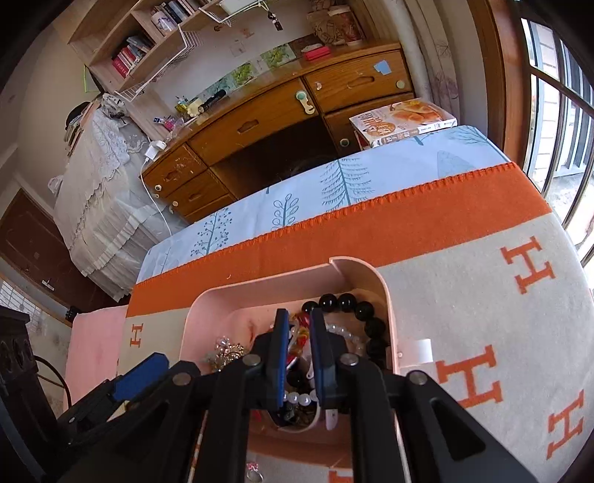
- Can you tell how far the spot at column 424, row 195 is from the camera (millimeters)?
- Roughly 196 millimeters
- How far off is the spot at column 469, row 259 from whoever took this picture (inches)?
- Roughly 5.7 inches
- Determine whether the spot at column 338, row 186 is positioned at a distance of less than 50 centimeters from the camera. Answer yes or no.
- Yes
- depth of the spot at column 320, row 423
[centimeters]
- Roughly 13.4 centimeters
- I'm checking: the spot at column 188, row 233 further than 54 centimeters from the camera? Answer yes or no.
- No
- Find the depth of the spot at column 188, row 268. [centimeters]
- Roughly 31.2 centimeters
